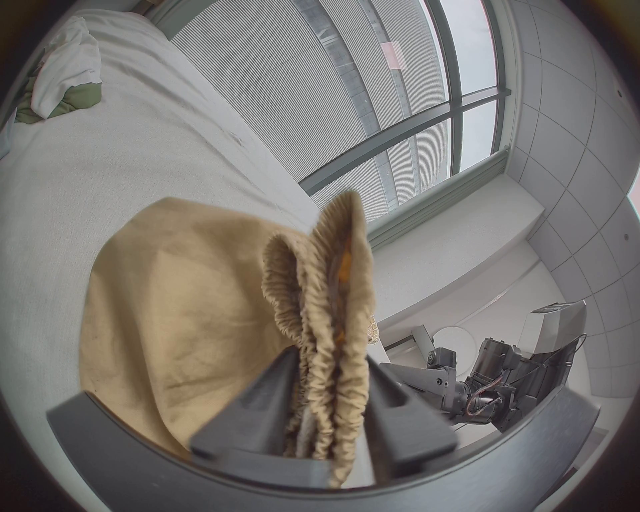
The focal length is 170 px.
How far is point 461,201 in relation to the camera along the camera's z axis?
5.685 feet

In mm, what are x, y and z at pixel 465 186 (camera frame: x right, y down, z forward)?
(1787, -861, 1632)

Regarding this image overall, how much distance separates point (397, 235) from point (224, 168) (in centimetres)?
191.7

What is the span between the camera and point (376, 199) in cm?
159.9

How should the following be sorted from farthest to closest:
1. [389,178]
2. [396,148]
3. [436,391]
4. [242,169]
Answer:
[389,178]
[396,148]
[242,169]
[436,391]

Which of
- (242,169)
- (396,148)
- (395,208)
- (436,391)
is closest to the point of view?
(436,391)

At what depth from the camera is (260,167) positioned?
0.534 meters

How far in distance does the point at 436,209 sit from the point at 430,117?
1.036 m

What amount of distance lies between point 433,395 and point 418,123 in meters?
1.656

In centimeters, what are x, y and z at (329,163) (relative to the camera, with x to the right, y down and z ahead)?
(7.9, -74.8, 127.2)

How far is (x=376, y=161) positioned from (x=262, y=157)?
101.0 centimetres

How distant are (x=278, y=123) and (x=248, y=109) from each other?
215 millimetres

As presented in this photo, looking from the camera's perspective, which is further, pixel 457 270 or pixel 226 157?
pixel 457 270

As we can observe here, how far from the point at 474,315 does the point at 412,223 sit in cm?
150.8

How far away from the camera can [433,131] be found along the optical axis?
1139mm

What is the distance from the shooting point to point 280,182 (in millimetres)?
699

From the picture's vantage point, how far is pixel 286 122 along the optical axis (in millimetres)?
939

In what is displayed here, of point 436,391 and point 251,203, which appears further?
point 251,203

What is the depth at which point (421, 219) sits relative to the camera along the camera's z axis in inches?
70.69

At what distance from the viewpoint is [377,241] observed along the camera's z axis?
186.0cm

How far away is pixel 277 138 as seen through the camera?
1002 mm

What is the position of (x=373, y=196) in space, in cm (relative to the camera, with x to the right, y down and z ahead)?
(51.4, -57.8, 155.5)

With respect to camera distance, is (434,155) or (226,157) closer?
(226,157)
